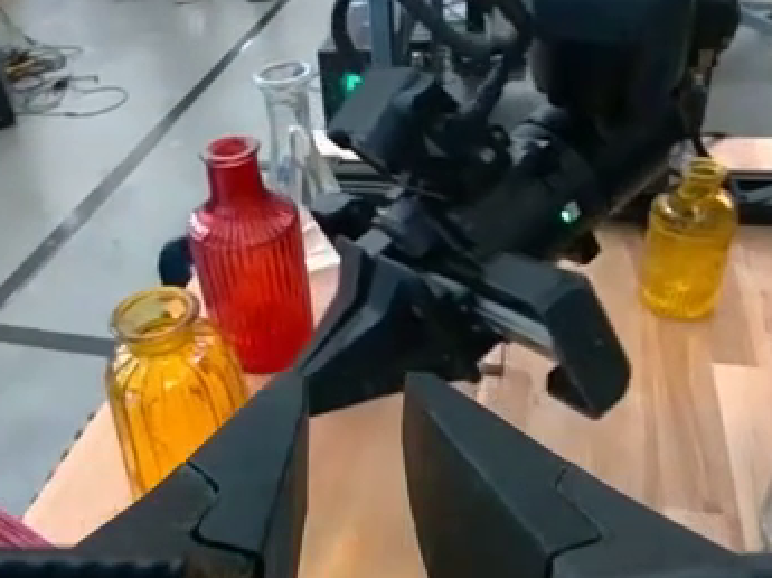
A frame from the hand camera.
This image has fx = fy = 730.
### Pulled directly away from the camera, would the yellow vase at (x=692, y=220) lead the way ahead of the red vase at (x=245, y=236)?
yes

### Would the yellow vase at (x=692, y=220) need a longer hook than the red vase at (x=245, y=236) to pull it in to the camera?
yes

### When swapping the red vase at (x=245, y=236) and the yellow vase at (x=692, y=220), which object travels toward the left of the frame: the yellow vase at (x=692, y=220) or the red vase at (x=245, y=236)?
the yellow vase

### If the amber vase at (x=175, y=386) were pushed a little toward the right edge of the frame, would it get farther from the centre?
no

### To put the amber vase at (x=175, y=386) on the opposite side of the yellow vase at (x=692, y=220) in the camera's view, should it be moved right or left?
right

